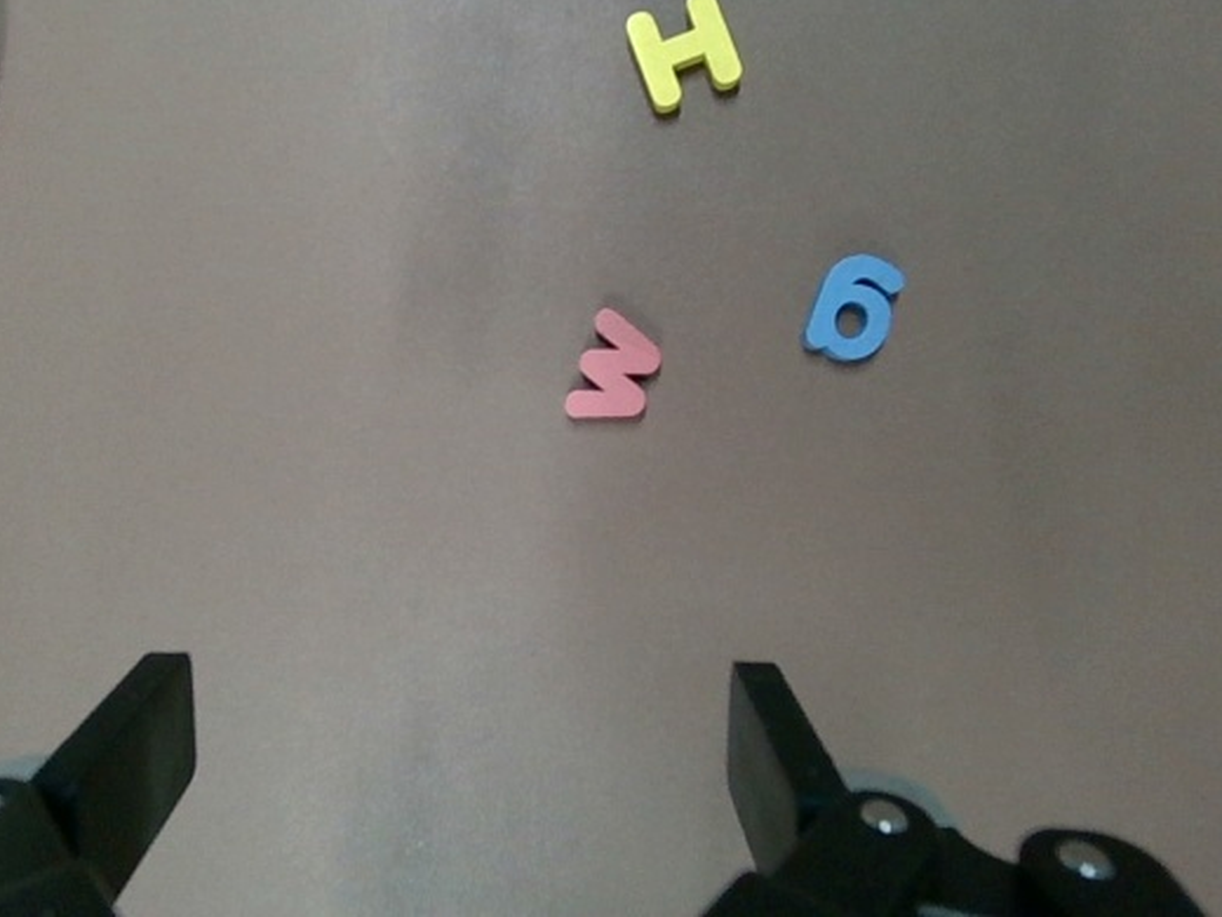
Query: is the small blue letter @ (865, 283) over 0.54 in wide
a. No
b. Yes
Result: b
